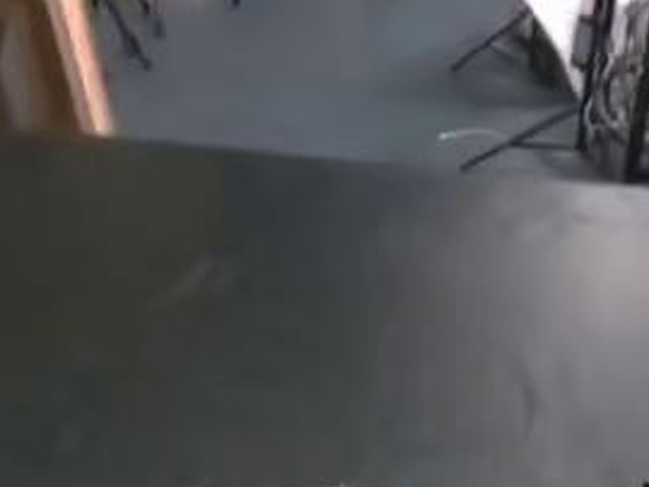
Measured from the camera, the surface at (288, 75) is 3367 millimetres away.
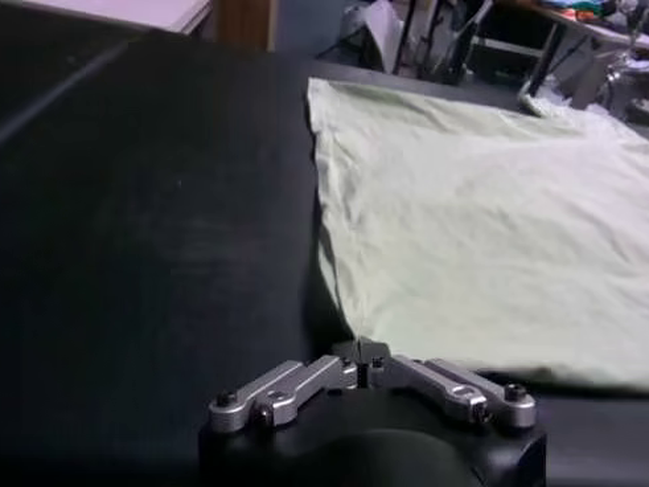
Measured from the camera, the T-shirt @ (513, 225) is 353 millimetres away.
